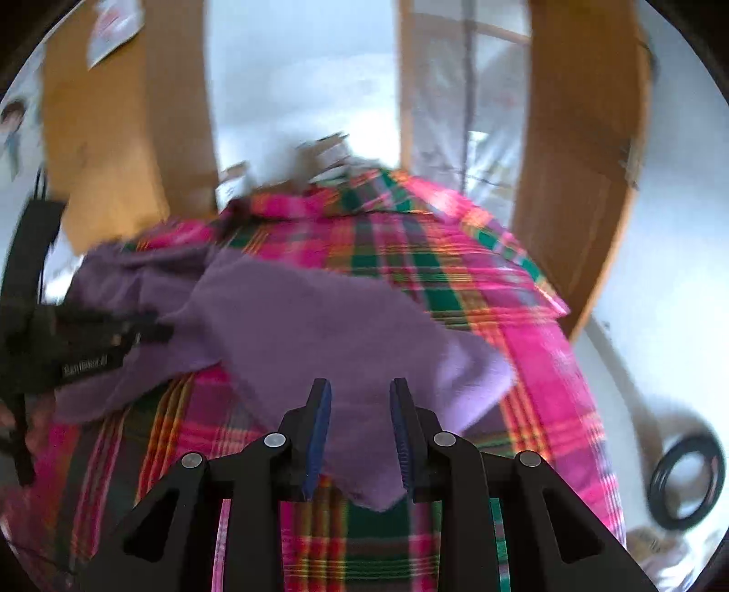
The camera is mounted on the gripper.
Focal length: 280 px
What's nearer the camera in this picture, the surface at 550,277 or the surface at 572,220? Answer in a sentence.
Between the surface at 572,220 and the surface at 550,277, the nearer to the camera turns out to be the surface at 572,220.
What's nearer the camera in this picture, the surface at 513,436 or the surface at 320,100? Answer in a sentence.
Between the surface at 320,100 and the surface at 513,436, the nearer to the camera turns out to be the surface at 513,436.
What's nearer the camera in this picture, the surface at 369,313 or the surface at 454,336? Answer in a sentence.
Between the surface at 454,336 and the surface at 369,313, the nearer to the camera turns out to be the surface at 454,336.
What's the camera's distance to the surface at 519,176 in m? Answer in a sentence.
The distance between the camera and the surface at 519,176 comes out to 1.48m.
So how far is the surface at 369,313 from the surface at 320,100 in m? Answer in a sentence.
The surface at 369,313 and the surface at 320,100 are 1.34m apart.
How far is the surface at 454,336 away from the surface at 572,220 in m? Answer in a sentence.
The surface at 454,336 and the surface at 572,220 sit about 1.25m from each other.
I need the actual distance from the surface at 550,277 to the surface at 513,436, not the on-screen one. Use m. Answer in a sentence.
From the surface at 550,277 to the surface at 513,436 it is 1.36m.
